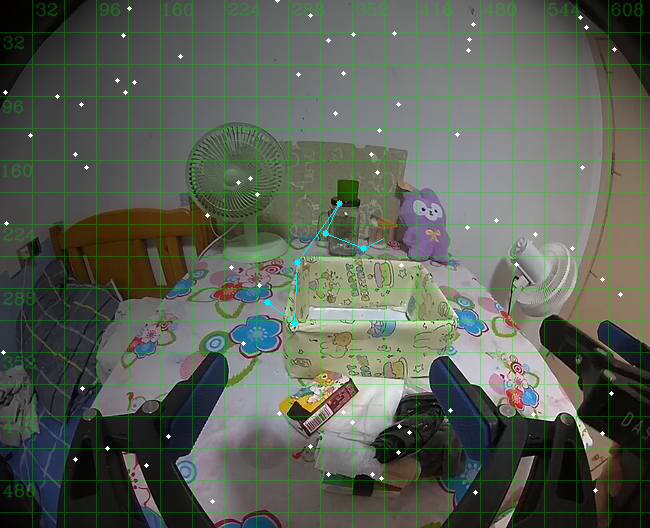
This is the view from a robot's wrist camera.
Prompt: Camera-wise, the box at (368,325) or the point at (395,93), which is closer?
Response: The box at (368,325).

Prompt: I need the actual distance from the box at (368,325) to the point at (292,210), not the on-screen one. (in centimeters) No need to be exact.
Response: 55 centimeters.

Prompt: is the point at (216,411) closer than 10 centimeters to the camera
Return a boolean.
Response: False

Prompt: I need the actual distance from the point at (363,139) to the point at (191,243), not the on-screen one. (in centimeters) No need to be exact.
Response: 62 centimeters.

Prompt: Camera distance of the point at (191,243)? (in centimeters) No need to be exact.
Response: 73 centimeters.

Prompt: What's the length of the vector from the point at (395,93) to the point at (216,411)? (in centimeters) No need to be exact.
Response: 81 centimeters.

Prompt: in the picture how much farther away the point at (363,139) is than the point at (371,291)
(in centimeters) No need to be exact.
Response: 21 centimeters.

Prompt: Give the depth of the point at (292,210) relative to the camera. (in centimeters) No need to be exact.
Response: 71 centimeters.

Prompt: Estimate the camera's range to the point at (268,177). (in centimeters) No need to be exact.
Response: 46 centimeters.

